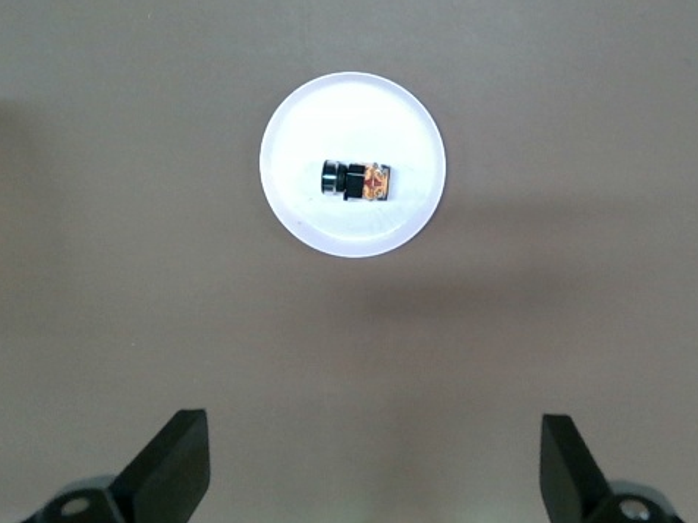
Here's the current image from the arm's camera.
Straight-line range from the fingertips to the plate at pixel (349, 117): 43.7cm.
